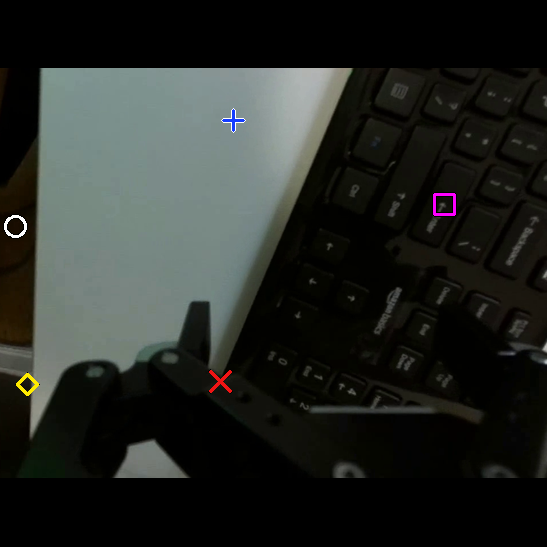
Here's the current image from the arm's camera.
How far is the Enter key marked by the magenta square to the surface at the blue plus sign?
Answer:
11.1cm
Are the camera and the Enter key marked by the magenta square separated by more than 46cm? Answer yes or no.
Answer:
No
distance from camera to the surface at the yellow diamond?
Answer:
95.3cm
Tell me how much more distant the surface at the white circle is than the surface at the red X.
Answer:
90.5cm
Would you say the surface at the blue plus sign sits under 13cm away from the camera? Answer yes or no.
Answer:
No
